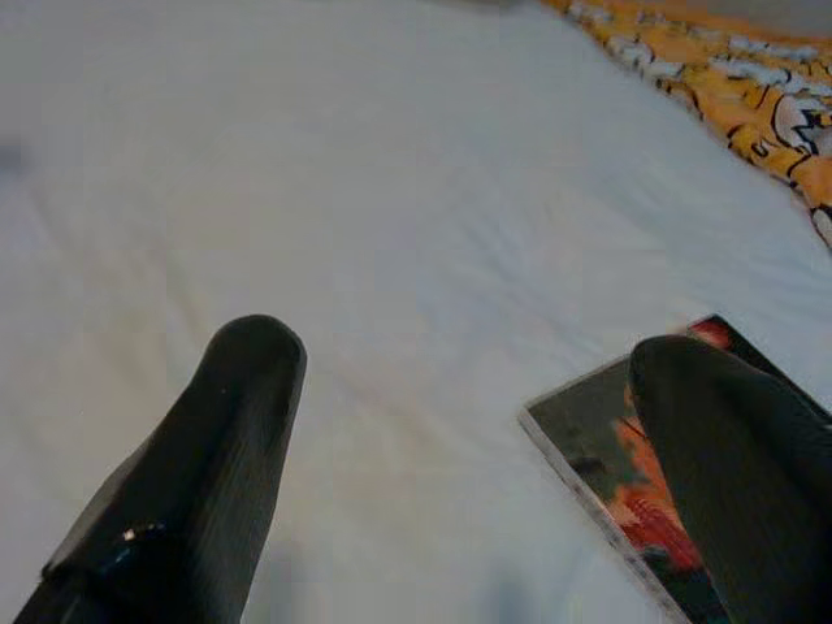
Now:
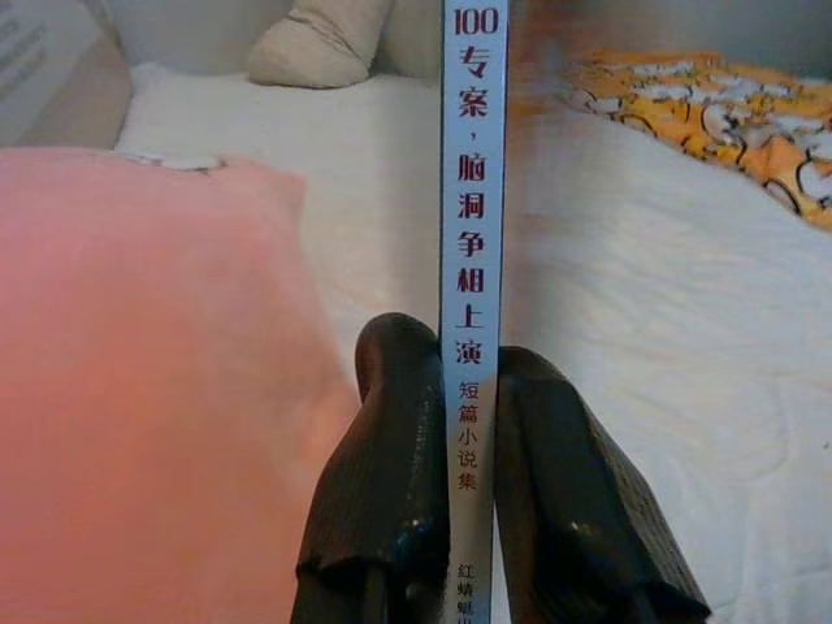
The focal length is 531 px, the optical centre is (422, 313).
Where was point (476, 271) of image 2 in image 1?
moved
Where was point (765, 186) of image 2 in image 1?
[812, 213]
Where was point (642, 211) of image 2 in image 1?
[600, 204]
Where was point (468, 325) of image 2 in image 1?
moved
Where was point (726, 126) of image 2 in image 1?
[800, 123]
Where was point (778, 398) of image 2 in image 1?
[570, 576]
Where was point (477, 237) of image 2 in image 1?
moved
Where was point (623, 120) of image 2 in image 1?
[669, 90]
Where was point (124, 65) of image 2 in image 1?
out of view
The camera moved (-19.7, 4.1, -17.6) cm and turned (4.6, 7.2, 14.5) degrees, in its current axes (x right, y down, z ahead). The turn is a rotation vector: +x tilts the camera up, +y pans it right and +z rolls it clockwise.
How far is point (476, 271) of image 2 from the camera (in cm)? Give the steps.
Match in image 1: it moved, so can't triangulate
Estimated depth ≈ 8.0 cm
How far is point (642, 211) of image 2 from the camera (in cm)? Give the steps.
Match in image 1: (600, 204)
Lens distortion: small
Corrected for the turn = (600, 204) rotated by (-4.6, -7.2, -14.5) degrees = (501, 219)
Parallax in x = 501 − 642 = -141 px
Pixels from centre = 501 − 422 = 79 px
Depth = (focal length × move right − pixels from centre × move ahead) ÷ parallax = (531 × (-19.7) − 79 × (-17.6)) ÷ (-141) = (-10460.7 − (-1390.4)) ÷ (-141) = -9070.3 ÷ (-141) = 64.3 cm
